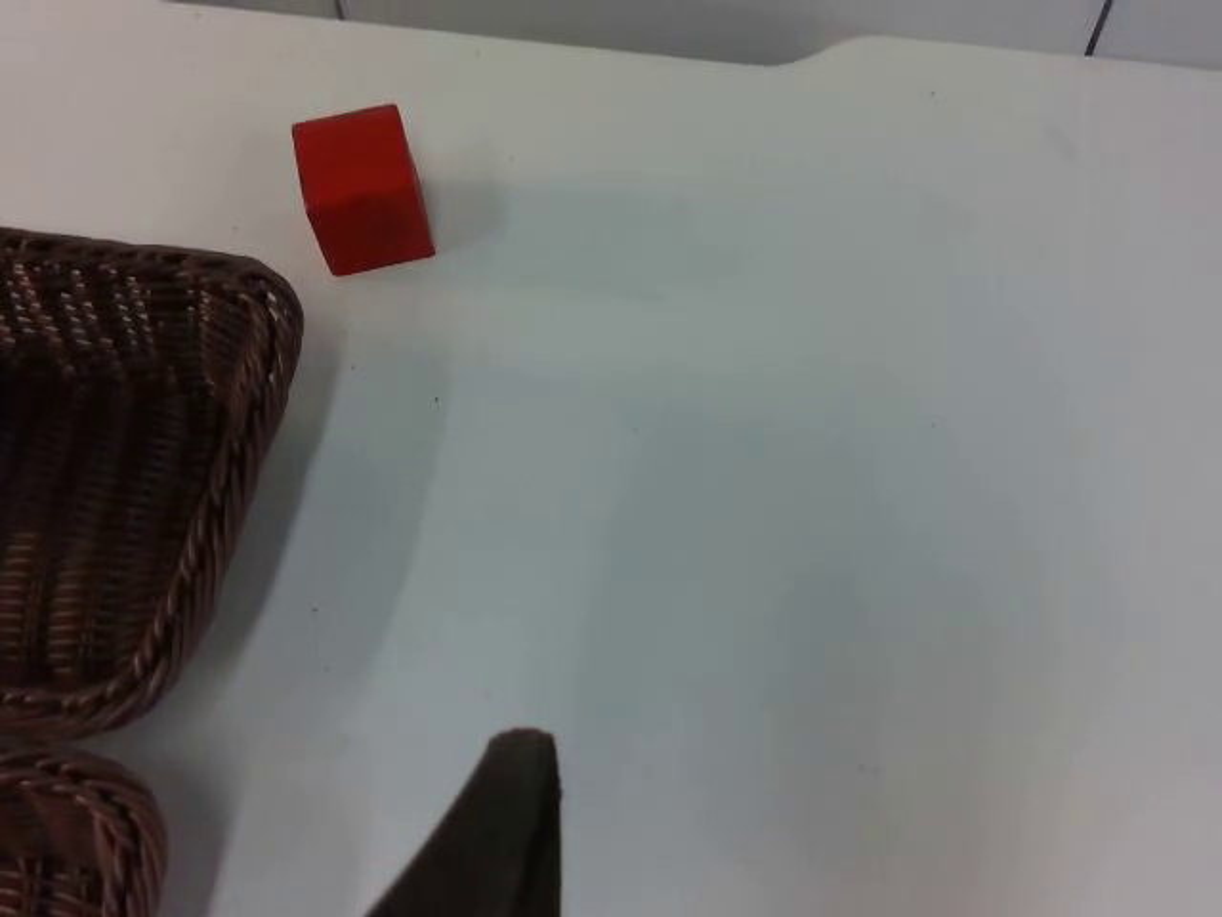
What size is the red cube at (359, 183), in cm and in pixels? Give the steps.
Actual size ≈ 6.8 cm
Edge pixels: (344, 112), (377, 265)
Size in pixels = √((377 - 344)² + (265 - 112)²) = 157 px
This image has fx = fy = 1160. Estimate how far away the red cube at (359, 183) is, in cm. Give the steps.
Depth = focal length · actual size / size in pixels = 1160 · 6.8 / 157 = 50.2 cm
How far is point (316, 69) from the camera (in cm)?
60.7
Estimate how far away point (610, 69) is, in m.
0.60
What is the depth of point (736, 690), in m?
0.44
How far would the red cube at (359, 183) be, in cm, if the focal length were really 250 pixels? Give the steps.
Depth = focal length · actual size / size in pixels = 250 · 6.8 / 157 = 10.8 cm
